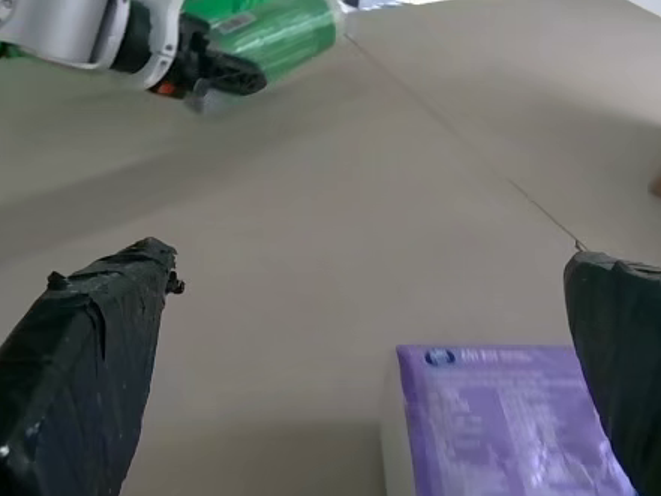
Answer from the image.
So which is further, point <517, 441> or point <583, 198>? Point <583, 198>.
How much farther off is point <417, 143> than point <601, 409>? Don't use digits. Thirty-eight centimetres.
Report the point-to-point distance between point <417, 143> and point <448, 186>. Don't use digits. Six centimetres.
